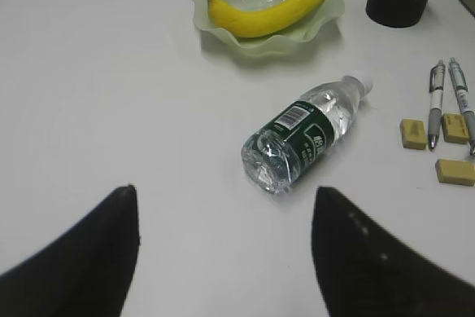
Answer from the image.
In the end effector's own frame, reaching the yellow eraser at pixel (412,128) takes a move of 20.6 cm right, 9.9 cm down and 29.5 cm forward.
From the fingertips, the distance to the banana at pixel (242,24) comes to 43.9 cm.
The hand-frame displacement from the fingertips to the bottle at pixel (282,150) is 5.7 cm right, 9.2 cm down and 22.8 cm forward.
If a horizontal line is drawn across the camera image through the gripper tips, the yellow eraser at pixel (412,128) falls above it.
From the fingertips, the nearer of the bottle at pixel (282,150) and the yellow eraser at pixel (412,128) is the bottle.
